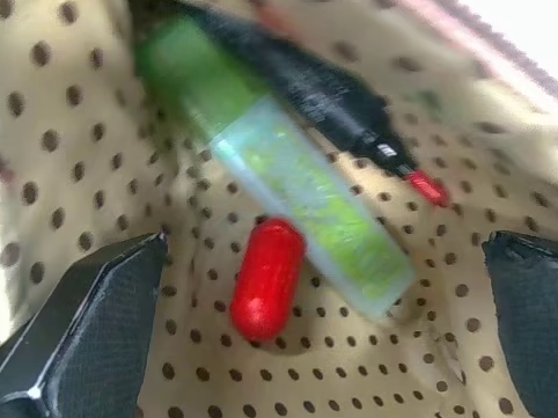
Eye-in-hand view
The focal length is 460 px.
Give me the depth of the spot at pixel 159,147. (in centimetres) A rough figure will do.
13

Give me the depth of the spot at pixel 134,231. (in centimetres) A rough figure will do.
11

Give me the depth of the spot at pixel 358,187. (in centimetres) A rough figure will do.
16

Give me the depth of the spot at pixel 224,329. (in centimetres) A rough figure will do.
13

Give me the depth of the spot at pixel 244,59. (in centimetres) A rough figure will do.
14

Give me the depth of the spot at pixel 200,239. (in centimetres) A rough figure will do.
14

